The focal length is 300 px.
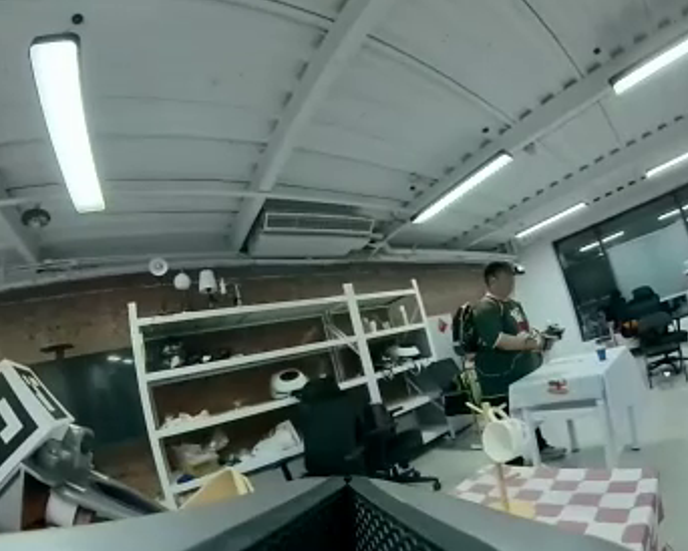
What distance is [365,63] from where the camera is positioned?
1.772 m

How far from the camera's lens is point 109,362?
2.093 meters

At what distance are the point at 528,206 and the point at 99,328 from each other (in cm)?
558.5

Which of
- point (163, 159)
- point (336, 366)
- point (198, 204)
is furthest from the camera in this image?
point (336, 366)

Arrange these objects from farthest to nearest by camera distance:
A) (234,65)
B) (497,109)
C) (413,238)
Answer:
(413,238) > (497,109) > (234,65)

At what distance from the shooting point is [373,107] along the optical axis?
2.150 meters

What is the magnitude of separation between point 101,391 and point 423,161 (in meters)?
3.522

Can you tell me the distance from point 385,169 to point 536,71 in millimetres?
1557

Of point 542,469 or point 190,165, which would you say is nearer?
point 542,469

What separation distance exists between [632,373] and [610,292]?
4.340 meters

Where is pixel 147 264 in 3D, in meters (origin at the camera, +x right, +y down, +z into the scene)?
(-1.883, -0.161, 2.695)

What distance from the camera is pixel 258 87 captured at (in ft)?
5.771

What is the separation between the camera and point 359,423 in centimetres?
221.6

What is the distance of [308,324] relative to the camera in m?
3.423

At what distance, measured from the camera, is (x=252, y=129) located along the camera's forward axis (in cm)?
207.0

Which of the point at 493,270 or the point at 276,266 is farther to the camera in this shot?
the point at 276,266

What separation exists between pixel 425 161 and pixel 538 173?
179.9 centimetres

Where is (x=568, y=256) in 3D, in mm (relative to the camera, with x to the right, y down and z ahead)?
(4477, -537, 5350)

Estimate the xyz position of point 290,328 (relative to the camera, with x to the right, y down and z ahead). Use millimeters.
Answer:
(-592, 578, 3297)

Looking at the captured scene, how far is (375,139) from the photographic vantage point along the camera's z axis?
8.213 feet

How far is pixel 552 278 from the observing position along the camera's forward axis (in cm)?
549.5

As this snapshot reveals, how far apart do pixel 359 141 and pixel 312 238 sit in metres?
1.119
